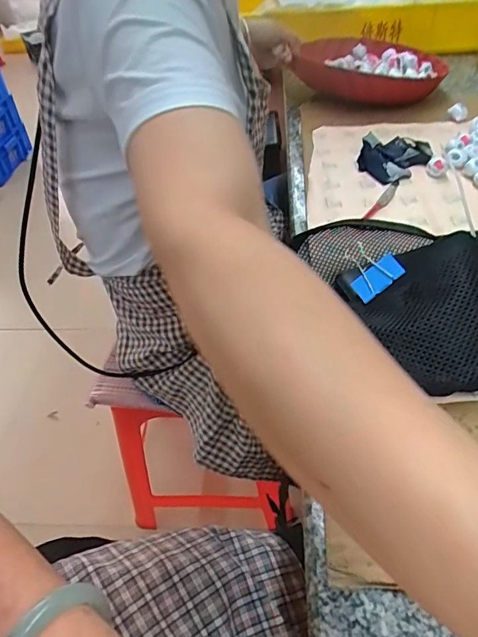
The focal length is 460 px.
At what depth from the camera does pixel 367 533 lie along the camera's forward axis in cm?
16.5

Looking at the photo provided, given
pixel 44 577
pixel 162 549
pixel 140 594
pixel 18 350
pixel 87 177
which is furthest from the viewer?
pixel 18 350

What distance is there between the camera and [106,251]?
0.542 metres

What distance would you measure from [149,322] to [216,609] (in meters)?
0.330

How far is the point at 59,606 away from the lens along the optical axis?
0.221 metres

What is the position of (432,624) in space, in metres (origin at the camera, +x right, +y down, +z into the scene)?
(0.107, 0.169, 0.255)

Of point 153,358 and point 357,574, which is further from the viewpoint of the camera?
point 153,358

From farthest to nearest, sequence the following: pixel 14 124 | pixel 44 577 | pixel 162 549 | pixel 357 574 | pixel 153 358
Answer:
pixel 14 124 > pixel 153 358 > pixel 162 549 > pixel 357 574 > pixel 44 577

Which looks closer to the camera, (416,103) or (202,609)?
(202,609)

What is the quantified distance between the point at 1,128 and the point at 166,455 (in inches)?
71.48

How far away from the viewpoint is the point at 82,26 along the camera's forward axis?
11.79 inches

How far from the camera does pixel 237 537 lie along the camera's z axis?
45.8cm

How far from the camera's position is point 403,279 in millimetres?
368

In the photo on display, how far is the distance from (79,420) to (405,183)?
41.27 inches

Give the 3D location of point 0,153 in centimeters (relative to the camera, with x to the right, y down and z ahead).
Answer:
(-116.2, -80.4, 224.0)

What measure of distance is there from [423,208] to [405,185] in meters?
0.050

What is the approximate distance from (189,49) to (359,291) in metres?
0.217

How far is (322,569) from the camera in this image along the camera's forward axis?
27.8cm

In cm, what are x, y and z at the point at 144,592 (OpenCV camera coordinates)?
(-7.8, 22.6, 38.0)

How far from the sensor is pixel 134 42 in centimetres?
28.3

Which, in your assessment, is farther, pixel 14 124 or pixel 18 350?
pixel 14 124

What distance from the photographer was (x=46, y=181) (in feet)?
1.577

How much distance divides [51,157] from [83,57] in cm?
15.5
